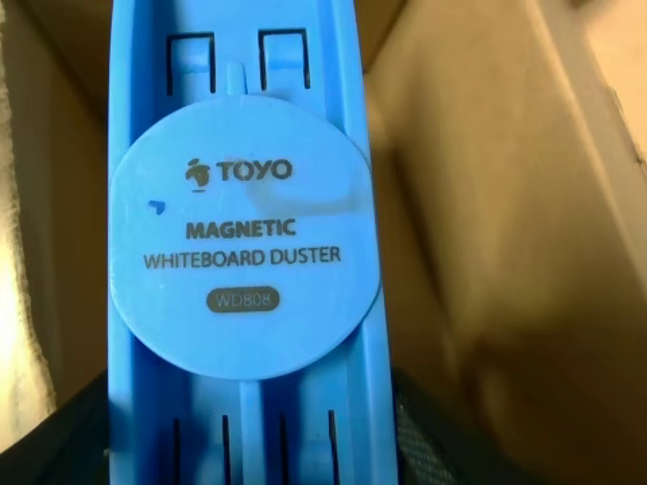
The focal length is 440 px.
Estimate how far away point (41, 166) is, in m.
0.114
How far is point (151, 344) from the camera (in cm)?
7.5
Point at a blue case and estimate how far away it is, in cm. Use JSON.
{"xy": [250, 392], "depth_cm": 7.8}
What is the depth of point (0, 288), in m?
0.191
